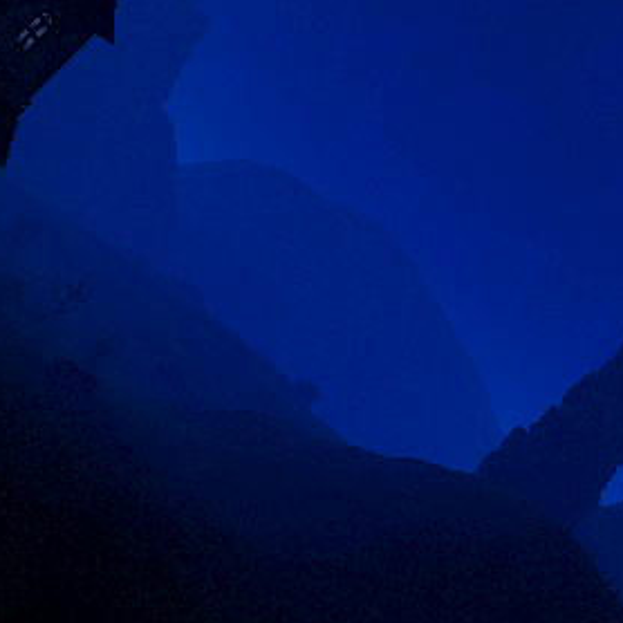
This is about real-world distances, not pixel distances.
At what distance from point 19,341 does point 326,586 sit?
104 ft

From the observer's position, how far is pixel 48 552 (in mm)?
21204

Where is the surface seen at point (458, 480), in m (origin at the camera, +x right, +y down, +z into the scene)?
(12.05, 13.81, 56.31)

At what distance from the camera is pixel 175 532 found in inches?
1380

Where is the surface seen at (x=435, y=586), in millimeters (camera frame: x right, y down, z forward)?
(6706, 14601, 36776)

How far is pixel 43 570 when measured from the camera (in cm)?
1978

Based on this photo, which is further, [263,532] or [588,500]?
[588,500]

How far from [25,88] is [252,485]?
1501 inches

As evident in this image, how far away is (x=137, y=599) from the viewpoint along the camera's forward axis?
22734 mm

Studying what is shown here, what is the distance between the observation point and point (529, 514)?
165 ft

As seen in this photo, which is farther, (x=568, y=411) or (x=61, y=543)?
(x=568, y=411)

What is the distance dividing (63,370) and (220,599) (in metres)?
27.1

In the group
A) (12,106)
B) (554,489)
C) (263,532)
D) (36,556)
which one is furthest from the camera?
(554,489)

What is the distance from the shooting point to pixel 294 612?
34868 millimetres

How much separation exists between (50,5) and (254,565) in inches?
1145

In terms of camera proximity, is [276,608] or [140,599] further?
[276,608]

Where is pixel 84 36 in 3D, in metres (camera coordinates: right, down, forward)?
(-7.38, -9.03, 25.18)

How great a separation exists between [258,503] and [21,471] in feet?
93.8

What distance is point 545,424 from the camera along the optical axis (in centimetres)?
7092

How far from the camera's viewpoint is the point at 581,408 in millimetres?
70063

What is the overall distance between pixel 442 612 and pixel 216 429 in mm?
34397

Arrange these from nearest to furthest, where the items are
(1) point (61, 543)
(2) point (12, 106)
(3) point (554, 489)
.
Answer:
(1) point (61, 543) → (2) point (12, 106) → (3) point (554, 489)

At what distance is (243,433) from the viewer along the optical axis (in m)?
66.3
